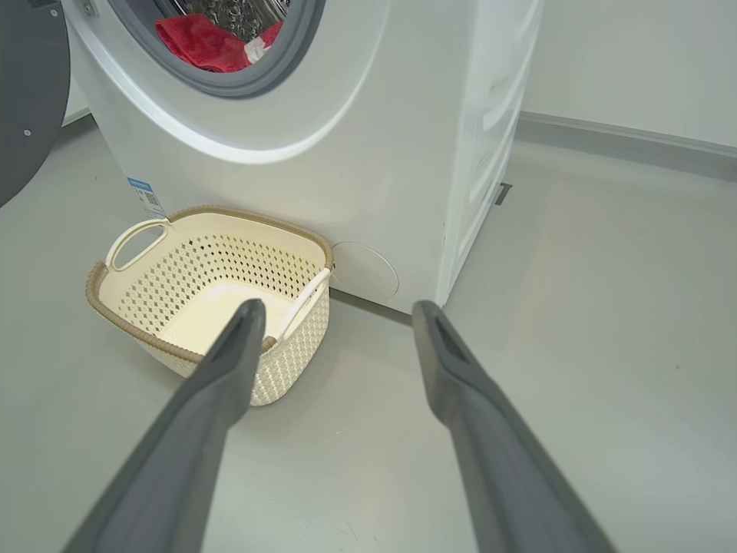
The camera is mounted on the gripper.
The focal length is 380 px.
Operator: Determine the distance from the washing machine @ (371,154) to the clothes @ (198,42). (Unit: millimetres) Leave out the unit.
Robot: 279
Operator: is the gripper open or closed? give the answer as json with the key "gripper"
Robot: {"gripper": "open"}
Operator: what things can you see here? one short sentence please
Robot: there's a white washing machine with red and white fabric inside, a cream basket, a grey floor and a pale wall.
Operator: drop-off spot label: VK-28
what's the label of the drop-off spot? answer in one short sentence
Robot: the drop-off spot is labelled VK-28.
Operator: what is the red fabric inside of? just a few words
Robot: in the washing machine drum
